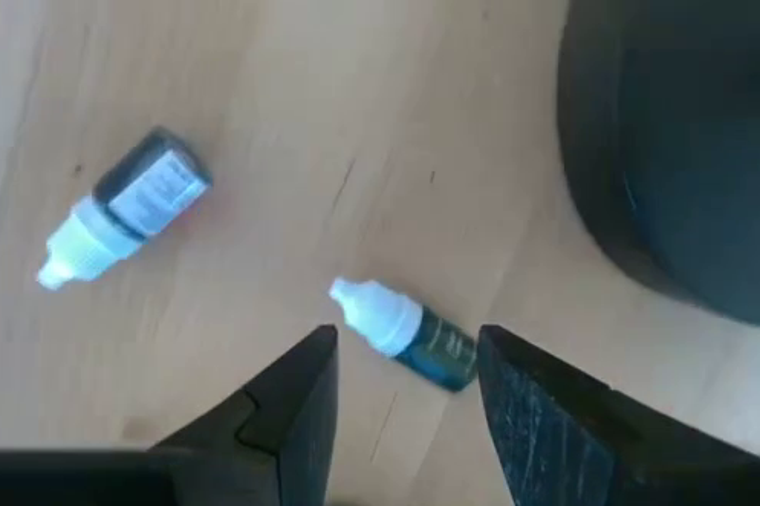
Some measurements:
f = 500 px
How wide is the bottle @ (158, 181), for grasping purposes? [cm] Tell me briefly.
The breadth of the bottle @ (158, 181) is about 1.6cm.
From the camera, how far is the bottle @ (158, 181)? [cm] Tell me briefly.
The bottle @ (158, 181) has a depth from the camera of 11.5cm.
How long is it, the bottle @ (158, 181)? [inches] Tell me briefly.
The longest measurement of the bottle @ (158, 181) is around 2.0in.
